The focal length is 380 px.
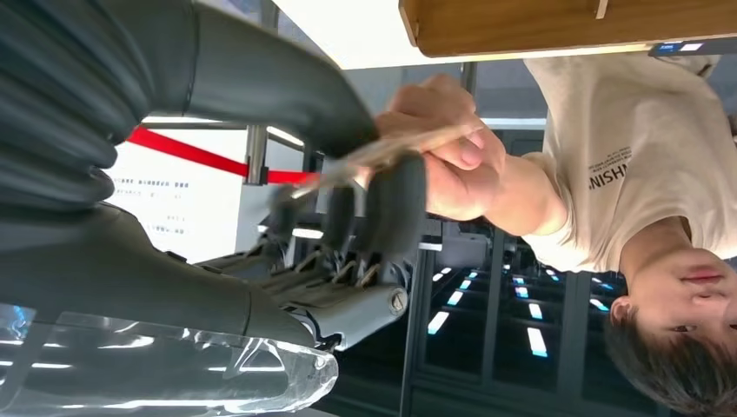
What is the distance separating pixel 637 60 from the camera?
0.71 meters

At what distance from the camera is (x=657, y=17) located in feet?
0.56

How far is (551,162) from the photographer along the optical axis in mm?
751

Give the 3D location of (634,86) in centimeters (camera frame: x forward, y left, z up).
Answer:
(70.4, -50.7, 24.2)

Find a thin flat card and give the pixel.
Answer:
(381,156)

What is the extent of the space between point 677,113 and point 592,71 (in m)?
0.17

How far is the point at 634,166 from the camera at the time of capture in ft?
2.24

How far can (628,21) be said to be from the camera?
17.7 centimetres

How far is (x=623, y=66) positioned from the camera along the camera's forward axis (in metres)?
0.71

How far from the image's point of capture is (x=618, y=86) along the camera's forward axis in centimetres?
70.9

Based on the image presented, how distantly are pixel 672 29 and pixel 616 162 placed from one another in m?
0.62

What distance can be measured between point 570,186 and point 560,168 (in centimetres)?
4.1

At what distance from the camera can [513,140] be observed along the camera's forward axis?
10.478ft

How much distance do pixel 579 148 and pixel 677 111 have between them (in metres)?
0.17

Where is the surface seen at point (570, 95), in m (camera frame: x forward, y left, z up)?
(0.742, -0.406, 0.237)
